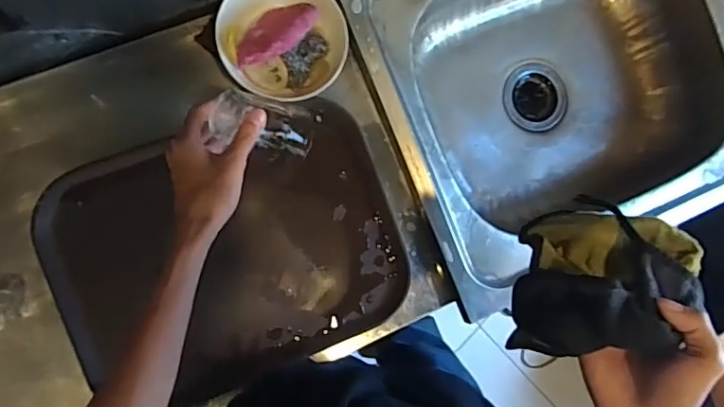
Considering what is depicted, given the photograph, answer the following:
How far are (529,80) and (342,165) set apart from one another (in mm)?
381

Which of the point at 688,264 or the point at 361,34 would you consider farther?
the point at 361,34

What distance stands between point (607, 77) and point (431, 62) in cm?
30.3

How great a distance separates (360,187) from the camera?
0.68 meters

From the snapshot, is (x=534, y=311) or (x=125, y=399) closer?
(x=125, y=399)

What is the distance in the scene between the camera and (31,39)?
1.813ft

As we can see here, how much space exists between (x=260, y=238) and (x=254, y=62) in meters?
0.21

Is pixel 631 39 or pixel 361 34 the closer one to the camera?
pixel 361 34

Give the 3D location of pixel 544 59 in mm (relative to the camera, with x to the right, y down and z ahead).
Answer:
(296, -234, 877)

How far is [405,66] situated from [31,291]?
20.82 inches

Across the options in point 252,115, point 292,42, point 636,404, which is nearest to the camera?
point 636,404

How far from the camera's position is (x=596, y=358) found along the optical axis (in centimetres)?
42.0

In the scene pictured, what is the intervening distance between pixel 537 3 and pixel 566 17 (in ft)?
0.18

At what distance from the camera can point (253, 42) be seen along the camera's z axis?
60.6 centimetres

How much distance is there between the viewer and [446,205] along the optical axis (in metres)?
0.70

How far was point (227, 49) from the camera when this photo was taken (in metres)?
0.62

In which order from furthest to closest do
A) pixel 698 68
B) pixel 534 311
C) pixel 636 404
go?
pixel 698 68 → pixel 534 311 → pixel 636 404

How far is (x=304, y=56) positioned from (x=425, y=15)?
0.25 m

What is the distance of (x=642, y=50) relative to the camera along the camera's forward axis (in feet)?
2.92

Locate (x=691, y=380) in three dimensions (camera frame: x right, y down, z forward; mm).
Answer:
(232, 125, 376)

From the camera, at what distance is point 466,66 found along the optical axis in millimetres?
855

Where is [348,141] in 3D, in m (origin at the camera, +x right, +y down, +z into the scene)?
(-0.018, -0.079, 0.683)

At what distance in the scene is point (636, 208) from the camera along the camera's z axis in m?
0.76
